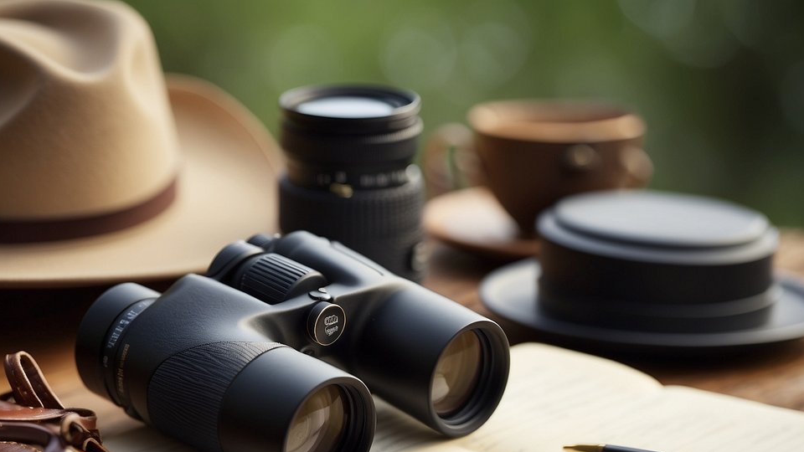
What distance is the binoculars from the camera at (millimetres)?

614 mm.

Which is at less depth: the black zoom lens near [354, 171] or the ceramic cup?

The black zoom lens.

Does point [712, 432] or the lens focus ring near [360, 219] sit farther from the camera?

The lens focus ring near [360, 219].

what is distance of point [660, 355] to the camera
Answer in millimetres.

779 mm.

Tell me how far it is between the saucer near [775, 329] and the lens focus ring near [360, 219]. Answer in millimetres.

196 mm.

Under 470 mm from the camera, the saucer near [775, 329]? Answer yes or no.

No.

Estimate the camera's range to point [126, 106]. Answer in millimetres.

795 mm.

